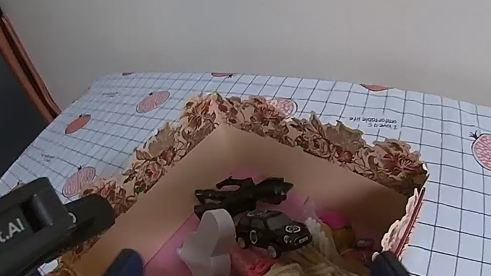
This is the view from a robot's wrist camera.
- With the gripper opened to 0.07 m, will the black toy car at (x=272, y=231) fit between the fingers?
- Yes
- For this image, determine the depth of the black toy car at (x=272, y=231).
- About 0.23 m
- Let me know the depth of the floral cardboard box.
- About 0.34 m
